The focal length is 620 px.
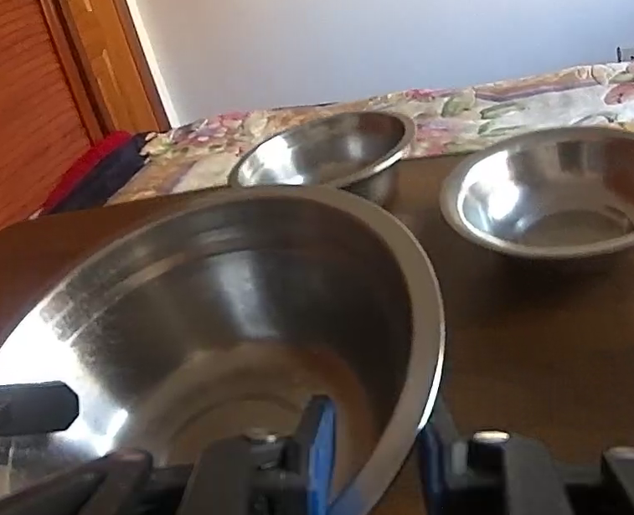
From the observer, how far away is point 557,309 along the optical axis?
0.28m

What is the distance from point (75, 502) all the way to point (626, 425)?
0.20 m

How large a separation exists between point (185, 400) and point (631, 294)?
0.668 ft

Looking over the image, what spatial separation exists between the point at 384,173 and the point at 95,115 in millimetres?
1235

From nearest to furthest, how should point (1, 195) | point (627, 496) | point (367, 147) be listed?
point (627, 496)
point (367, 147)
point (1, 195)

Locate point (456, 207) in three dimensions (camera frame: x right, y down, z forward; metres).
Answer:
(0.070, -0.025, 0.305)

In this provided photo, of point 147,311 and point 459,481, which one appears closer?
point 459,481

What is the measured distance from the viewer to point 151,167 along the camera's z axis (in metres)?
1.40

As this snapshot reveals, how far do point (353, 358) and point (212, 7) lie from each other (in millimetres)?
2266

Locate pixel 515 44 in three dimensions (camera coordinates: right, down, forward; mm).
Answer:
(645, -709, 1905)

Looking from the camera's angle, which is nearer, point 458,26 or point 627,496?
point 627,496

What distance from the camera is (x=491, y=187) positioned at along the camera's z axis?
337mm

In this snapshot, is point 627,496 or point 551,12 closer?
point 627,496

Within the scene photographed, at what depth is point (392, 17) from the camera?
6.554 feet

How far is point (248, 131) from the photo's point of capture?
1.48m

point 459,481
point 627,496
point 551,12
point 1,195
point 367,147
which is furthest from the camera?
point 551,12

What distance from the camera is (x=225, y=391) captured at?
0.684ft

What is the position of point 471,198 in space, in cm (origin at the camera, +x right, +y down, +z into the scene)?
(8.2, -3.2, 32.5)

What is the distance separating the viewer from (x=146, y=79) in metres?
2.38

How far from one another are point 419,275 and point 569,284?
6.35 inches

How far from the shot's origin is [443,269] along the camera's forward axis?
330 millimetres

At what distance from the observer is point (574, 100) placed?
3.758ft

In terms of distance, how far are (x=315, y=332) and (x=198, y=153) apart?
4.149ft
